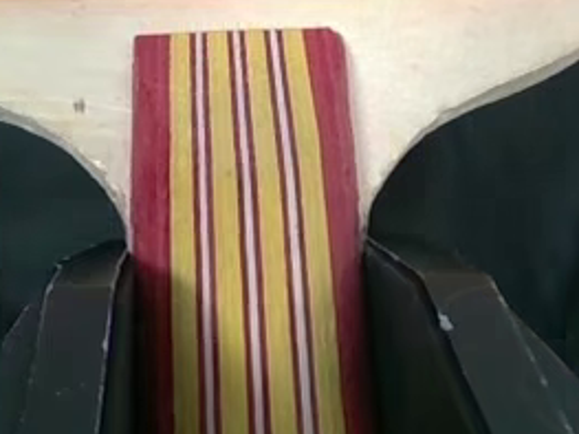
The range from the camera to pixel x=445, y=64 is 4.1 inches.
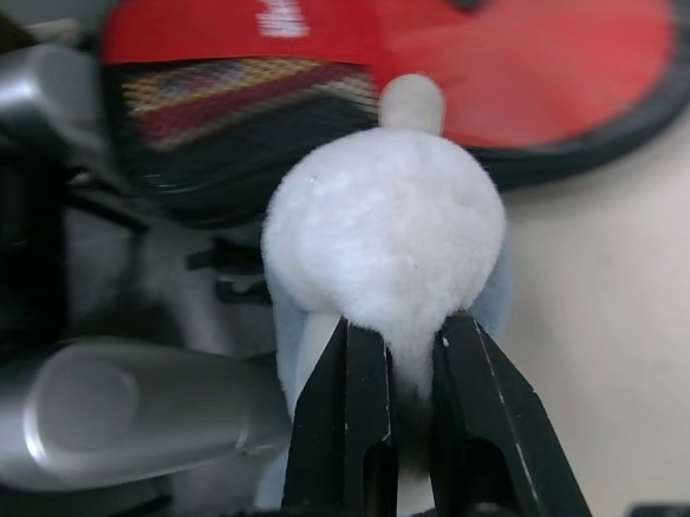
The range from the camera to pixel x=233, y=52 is 8.3 inches.
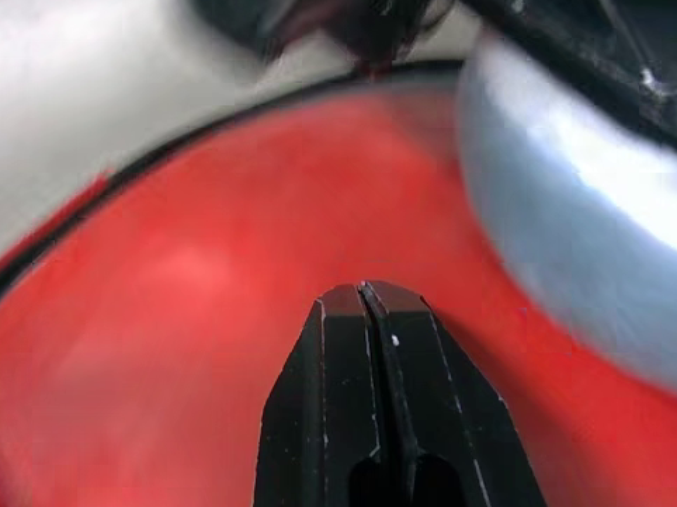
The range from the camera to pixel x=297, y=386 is 2.8 inches.
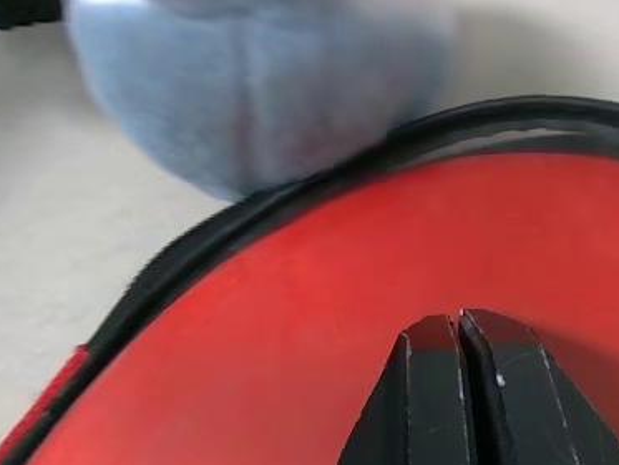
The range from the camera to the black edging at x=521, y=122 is 4.9 inches.
